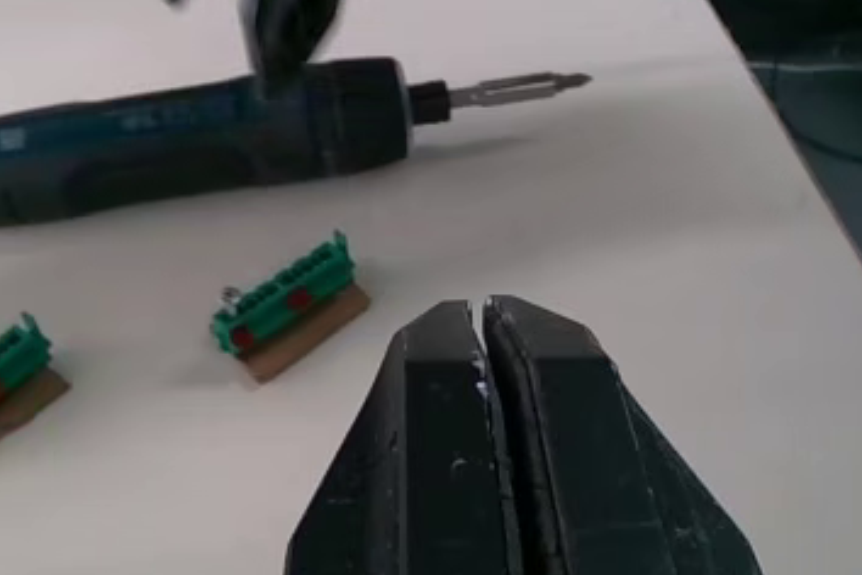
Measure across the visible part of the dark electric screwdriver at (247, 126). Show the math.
Actual size ≈ 3.6 cm
Endpoints: (240, 78), (256, 184)
Apparent size = sqrt((256 - 240)^2 + (184 - 78)^2) = 107 px
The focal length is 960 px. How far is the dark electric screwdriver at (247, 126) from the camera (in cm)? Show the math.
Distance = focal length * actual size / apparent size = 960 * 3.6 / 107 = 32.3 cm
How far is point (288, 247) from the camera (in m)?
0.325
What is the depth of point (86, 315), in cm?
31.1
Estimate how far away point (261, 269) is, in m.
0.320
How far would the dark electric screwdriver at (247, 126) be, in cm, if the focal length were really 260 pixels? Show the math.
Distance = focal length * actual size / apparent size = 260 * 3.6 / 107 = 8.7 cm
